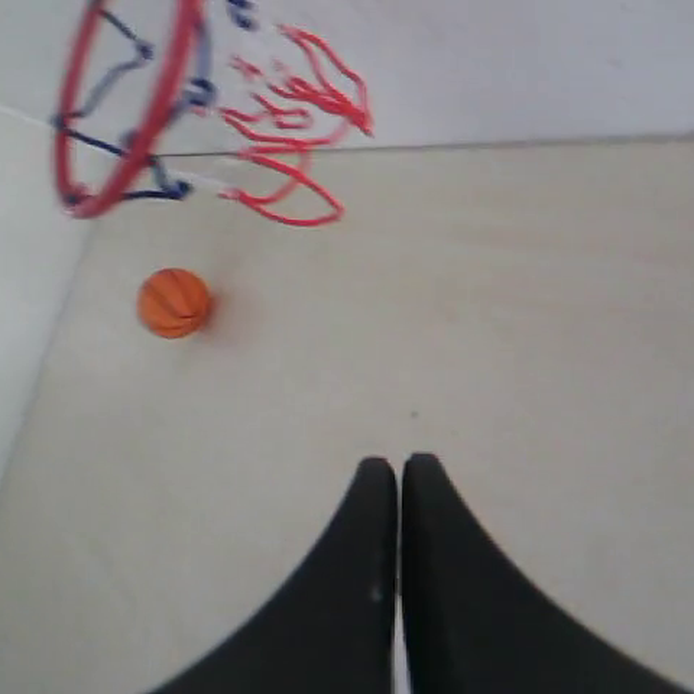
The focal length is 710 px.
Q: Would the orange ball make it through a 0.1 meters-wide passage? Answer yes or no.
A: Yes.
Q: How far away does the orange ball sit from the point where this was shot?
A: 0.606 meters.
